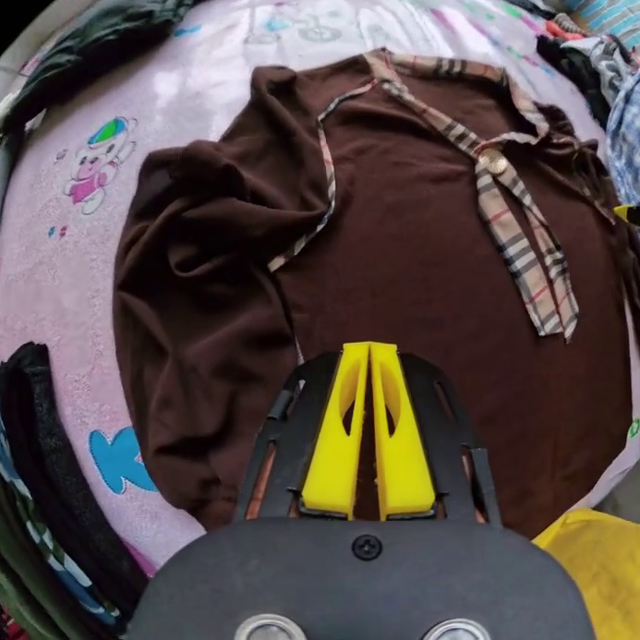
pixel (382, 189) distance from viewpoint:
0.237 meters
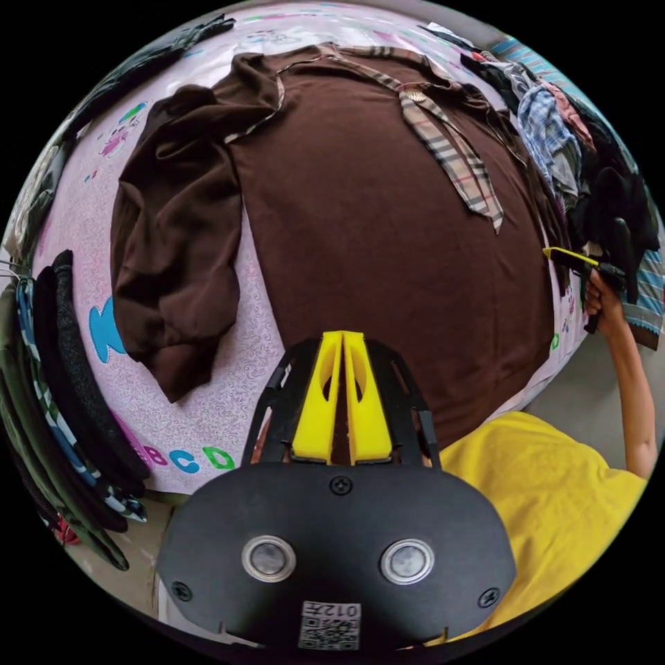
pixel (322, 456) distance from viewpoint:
0.061 meters
